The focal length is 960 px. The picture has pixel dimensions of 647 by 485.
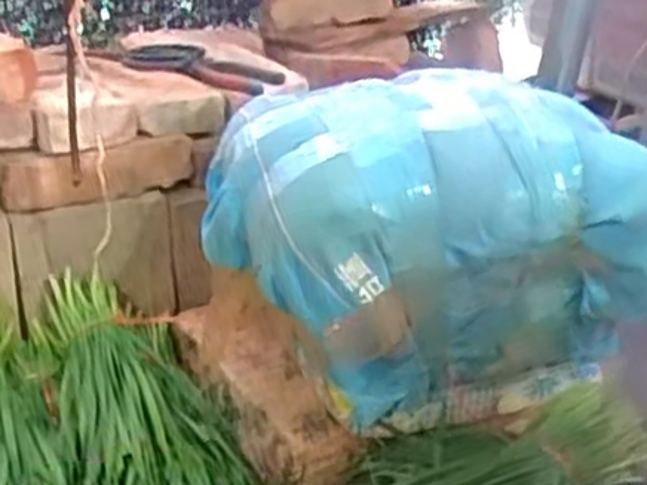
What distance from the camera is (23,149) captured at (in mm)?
1219

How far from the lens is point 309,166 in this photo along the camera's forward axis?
90.7 centimetres

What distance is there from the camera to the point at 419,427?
3.274 ft

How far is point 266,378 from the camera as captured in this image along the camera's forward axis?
1.068 metres

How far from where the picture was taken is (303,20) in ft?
5.295

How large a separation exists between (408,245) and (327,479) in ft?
0.880

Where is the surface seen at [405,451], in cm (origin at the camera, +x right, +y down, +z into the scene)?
(8.5, 21.6, 98.2)

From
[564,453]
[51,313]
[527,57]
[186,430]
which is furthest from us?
[527,57]

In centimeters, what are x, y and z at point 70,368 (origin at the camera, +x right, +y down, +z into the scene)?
(-27.8, 14.0, 107.1)

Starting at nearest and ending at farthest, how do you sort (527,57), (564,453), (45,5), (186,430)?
(564,453), (186,430), (45,5), (527,57)

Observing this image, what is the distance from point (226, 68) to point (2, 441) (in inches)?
24.43

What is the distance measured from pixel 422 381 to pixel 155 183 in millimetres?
477

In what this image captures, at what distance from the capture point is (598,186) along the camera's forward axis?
0.942 m

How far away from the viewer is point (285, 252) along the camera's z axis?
86.7 centimetres

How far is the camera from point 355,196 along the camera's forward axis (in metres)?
0.895

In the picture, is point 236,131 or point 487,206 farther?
point 236,131

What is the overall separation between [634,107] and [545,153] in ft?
2.179

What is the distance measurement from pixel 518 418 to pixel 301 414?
0.242 meters

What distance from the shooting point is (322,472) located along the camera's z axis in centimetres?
98.1

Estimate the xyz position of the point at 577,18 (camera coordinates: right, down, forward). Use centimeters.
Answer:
(34.8, -30.5, 131.1)

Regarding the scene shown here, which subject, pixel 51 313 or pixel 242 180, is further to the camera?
pixel 51 313

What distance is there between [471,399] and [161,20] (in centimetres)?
94.9
